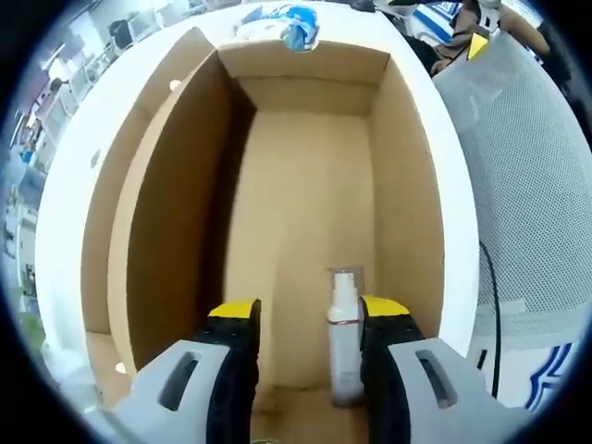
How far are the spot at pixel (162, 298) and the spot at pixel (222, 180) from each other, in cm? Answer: Around 11.6 centimeters
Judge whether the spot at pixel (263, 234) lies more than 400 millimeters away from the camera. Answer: No
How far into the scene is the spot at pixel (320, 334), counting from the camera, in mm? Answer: Around 138 millimeters
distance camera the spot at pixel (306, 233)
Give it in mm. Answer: Around 158 millimeters
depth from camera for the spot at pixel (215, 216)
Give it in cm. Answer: Around 15.9 centimeters
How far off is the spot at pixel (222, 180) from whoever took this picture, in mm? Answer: Around 168 millimeters
